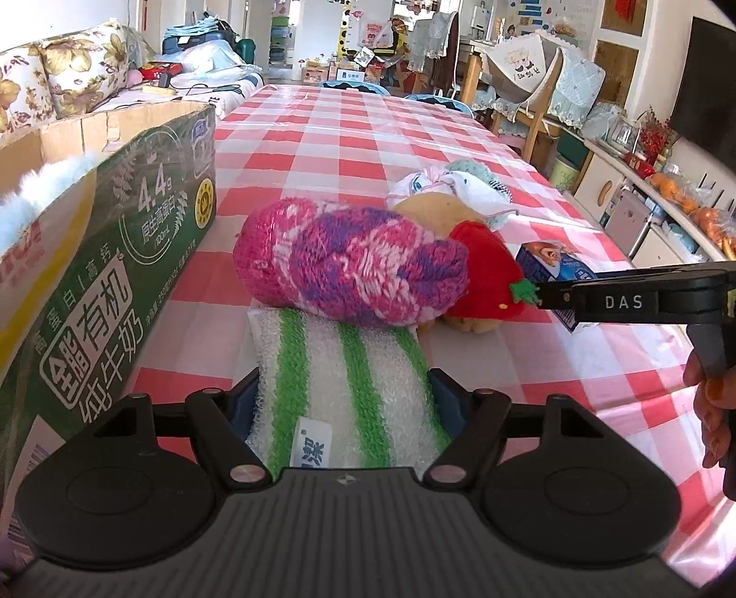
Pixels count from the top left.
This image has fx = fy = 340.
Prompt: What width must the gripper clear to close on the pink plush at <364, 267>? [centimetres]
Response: ~5.3 centimetres

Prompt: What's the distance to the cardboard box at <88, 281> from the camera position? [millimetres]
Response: ~109 millimetres

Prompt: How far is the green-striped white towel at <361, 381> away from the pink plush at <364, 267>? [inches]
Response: ~1.9 inches

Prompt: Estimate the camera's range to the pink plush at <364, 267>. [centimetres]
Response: ~14.6 centimetres

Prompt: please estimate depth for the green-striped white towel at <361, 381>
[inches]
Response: ~5.5 inches

